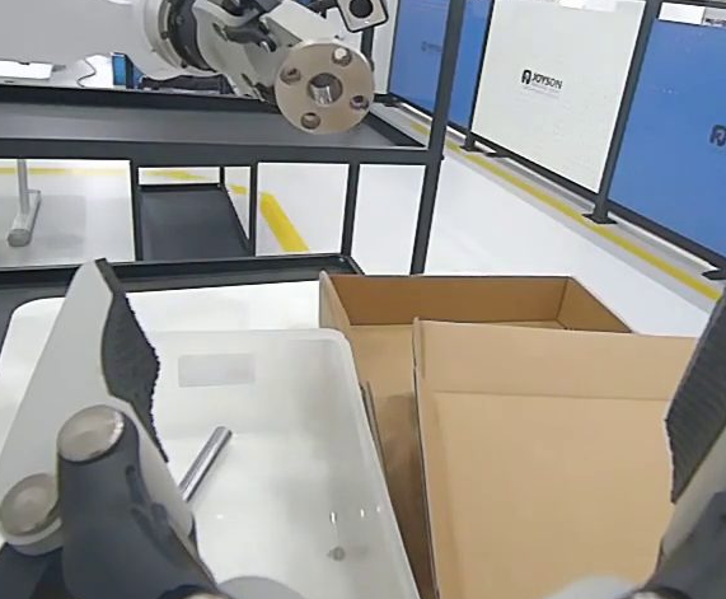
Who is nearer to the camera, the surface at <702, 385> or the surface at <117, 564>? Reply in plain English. Going with the surface at <117, 564>.
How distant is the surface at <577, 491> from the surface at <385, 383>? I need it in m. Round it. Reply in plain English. Somewhere around 0.23 meters.
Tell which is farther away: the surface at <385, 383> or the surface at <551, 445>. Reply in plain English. The surface at <385, 383>, I'd say.
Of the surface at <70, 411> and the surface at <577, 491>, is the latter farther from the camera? Yep
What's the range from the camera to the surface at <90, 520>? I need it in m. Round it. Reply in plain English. Around 0.08 meters.
